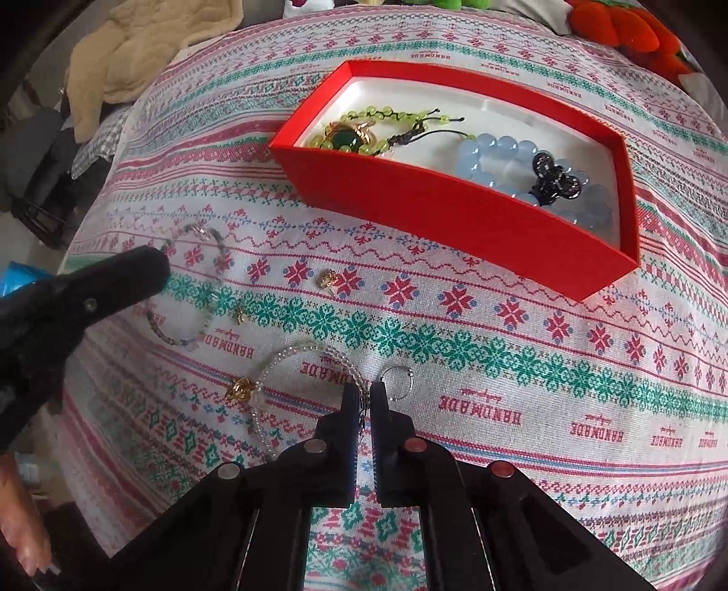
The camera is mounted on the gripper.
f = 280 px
Is point x=308, y=414 more distant from the camera than 30 cm? Write 1 for yes and 0 for no.
0
Say whether point x=252, y=234 sits closer to the lens than point x=442, y=127 does. Write 1 for yes and 0 for no.
0
Now determine: point x=283, y=380 or point x=129, y=318, which is farther from the camera?
Point x=129, y=318.
How far is point x=553, y=277 from where the picture was taken?
11.8 cm.
What is the distance between the camera and point x=204, y=392?
14.2 cm.
